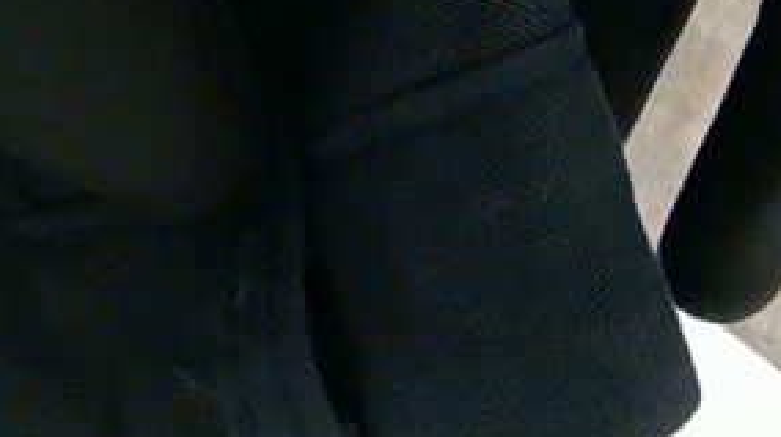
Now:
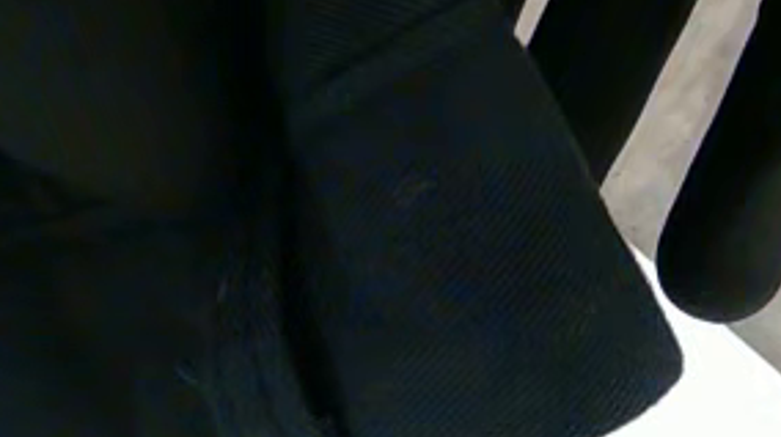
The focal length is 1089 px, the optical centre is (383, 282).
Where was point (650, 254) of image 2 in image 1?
hidden
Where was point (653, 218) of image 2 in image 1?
hidden
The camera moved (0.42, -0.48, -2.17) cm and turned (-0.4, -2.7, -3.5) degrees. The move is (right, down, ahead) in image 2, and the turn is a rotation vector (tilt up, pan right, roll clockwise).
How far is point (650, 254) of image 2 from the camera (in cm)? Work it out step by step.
In image 1: hidden, so can't triangulate
Estimated depth ≈ 63.4 cm
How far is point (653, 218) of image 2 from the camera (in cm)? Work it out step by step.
In image 1: hidden, so can't triangulate
Estimated depth ≈ 63.2 cm
